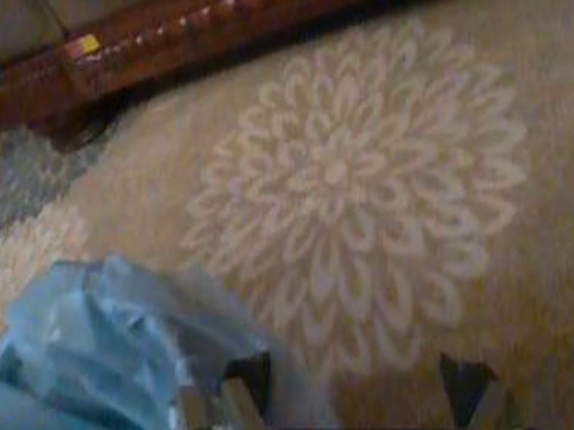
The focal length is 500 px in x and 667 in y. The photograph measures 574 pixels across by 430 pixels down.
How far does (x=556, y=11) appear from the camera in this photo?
0.595 m

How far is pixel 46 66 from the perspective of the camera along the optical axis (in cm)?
81.5

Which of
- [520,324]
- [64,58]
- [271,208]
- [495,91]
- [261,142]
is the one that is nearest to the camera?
[520,324]

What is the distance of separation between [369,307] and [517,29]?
13.43 inches

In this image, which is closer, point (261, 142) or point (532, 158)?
point (532, 158)

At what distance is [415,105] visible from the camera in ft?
2.049

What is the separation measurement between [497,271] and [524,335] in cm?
5.8

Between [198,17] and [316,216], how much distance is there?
28.9cm

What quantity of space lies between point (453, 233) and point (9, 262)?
731 millimetres

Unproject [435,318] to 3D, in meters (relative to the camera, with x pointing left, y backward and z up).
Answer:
(-0.145, -0.471, -0.075)

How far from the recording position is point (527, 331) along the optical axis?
16.69 inches

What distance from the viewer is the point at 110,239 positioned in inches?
30.40

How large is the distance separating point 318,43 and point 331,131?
169 millimetres

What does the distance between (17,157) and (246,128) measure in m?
0.567

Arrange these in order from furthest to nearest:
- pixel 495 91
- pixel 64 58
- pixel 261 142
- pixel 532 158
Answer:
1. pixel 64 58
2. pixel 261 142
3. pixel 495 91
4. pixel 532 158

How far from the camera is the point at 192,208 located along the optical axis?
28.36 inches

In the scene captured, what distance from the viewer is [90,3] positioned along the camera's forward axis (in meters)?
0.741

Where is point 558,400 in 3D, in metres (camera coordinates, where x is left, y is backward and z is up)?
(-0.222, -0.386, -0.114)

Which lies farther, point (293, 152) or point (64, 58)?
point (64, 58)

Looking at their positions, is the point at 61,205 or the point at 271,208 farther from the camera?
the point at 61,205

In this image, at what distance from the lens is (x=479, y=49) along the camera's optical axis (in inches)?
24.49

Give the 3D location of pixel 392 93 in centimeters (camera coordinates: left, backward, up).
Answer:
(-14.3, -65.4, 12.2)

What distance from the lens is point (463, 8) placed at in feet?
2.215
